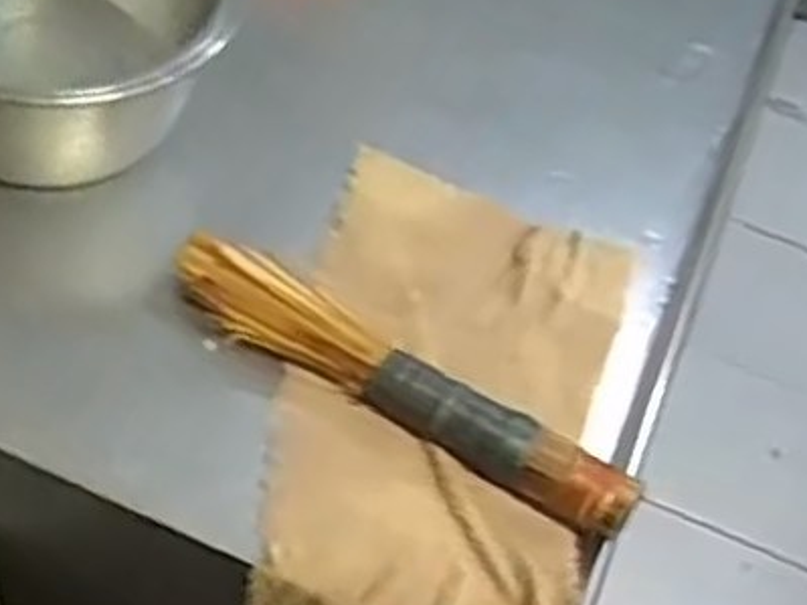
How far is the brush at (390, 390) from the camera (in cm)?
69.5
